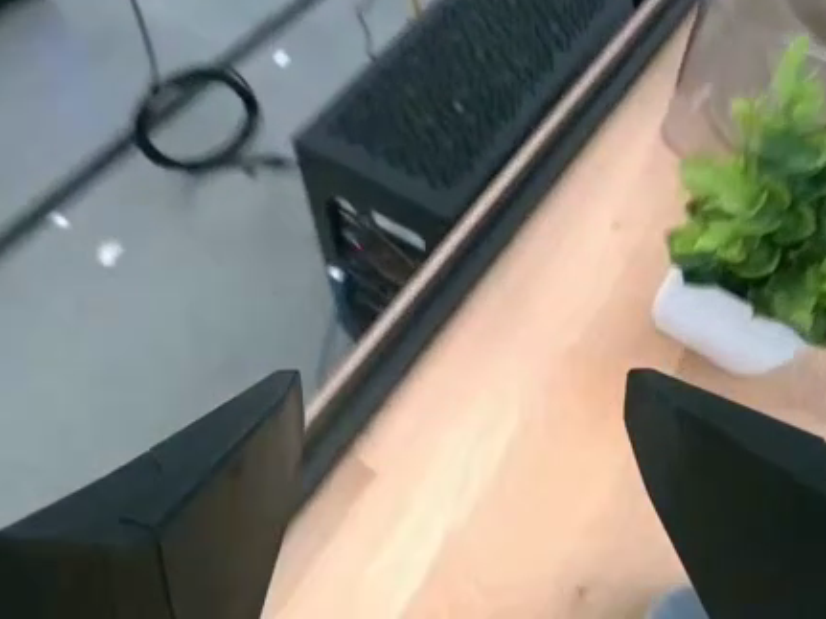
Taken left-right from the claw, the small plant is located 136 millimetres right.
From the hand camera's perspective, the small plant is offset from the gripper centerline by 6 millimetres up.
Looking down the gripper's axis, the fingertips are behind the small plant by 119 millimetres.
